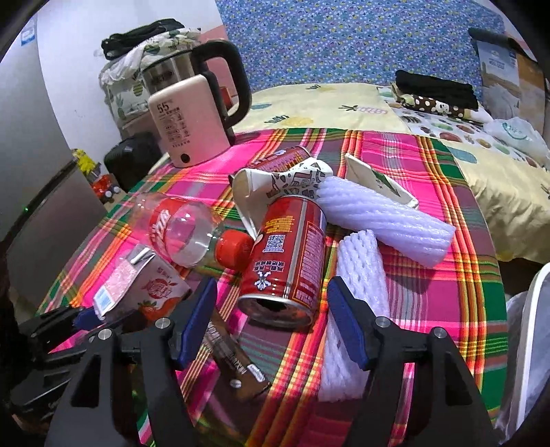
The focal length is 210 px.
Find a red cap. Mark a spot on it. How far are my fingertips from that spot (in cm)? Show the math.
Where the fingertips would meet: pixel (270, 286), depth ≈ 12.9 cm
Red cap: pixel (233, 249), depth ≈ 14.6 cm
Ahead = object depth − fingertip depth = 14.6 − 12.9 = 1.7 cm
Right of the fingertips ≈ -2.5 cm
Down from the fingertips ≈ -2.2 cm
Distance = √(ahead² + right² + down²) = √(1.7² + (-2.5)² + (-2.2)²) = 3.7 cm
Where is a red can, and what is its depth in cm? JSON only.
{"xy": [292, 254], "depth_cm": 12.3}
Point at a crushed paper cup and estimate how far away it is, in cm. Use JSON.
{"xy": [275, 185], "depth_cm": 15.7}
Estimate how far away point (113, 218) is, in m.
0.302
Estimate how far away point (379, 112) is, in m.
0.631
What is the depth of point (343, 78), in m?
0.982
